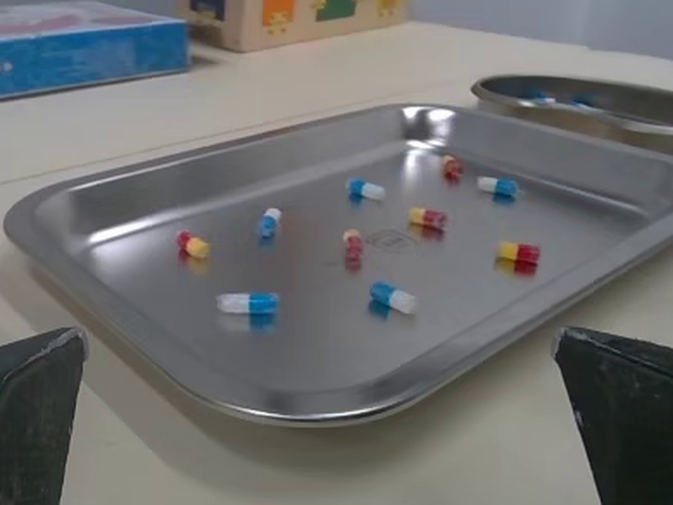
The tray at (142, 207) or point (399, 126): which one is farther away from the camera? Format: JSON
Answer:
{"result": "point (399, 126)"}
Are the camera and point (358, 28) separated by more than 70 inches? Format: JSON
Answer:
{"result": false}
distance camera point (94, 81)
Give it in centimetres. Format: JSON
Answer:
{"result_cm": 57.9}
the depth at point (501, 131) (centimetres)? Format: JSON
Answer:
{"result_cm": 43.2}
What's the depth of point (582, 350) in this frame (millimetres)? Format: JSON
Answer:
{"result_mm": 99}
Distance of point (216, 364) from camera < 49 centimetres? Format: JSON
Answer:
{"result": true}
